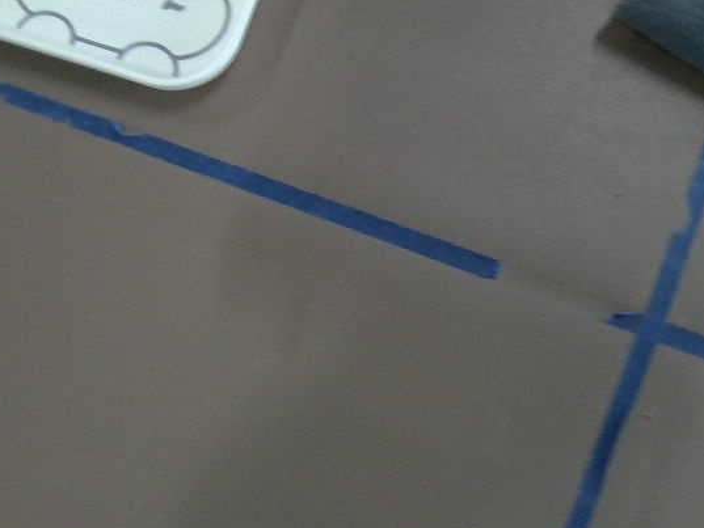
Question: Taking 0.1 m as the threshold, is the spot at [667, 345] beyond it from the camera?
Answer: yes

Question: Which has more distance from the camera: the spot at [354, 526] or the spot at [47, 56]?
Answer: the spot at [47, 56]

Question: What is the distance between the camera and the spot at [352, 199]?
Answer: 0.288 m

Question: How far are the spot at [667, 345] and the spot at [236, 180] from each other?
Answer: 0.212 m

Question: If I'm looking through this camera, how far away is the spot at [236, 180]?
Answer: 0.293 m

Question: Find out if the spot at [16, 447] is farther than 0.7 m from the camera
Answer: no

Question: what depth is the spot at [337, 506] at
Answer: 0.271 m

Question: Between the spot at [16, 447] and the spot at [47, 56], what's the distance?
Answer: 0.192 m

